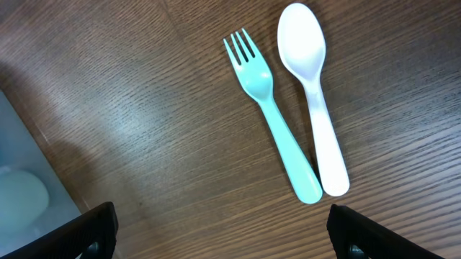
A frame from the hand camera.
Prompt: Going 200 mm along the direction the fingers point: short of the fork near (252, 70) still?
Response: no

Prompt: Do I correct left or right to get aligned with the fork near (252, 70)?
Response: right

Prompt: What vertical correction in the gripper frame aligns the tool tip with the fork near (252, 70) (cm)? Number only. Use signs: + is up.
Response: 4

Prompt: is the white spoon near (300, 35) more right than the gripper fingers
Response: yes

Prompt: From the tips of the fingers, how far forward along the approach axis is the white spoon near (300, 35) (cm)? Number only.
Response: 11

